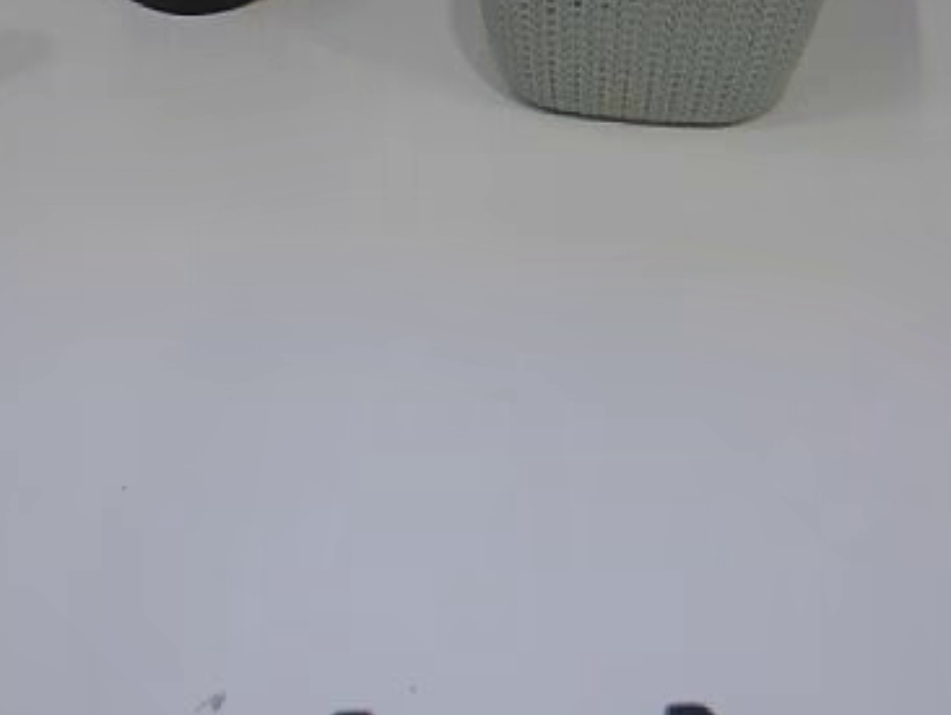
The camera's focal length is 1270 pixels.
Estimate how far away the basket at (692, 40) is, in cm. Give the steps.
True span ≈ 13.3 cm
Opposite edges: (484, 14), (817, 14)
Span in pixels = 817 - 484 = 333 px
Distance = focal length * true span / span in pixels = 1270 * 13.3 / 333 = 50.7 cm
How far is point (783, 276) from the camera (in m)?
0.49
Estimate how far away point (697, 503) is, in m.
0.42
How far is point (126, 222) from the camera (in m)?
0.50
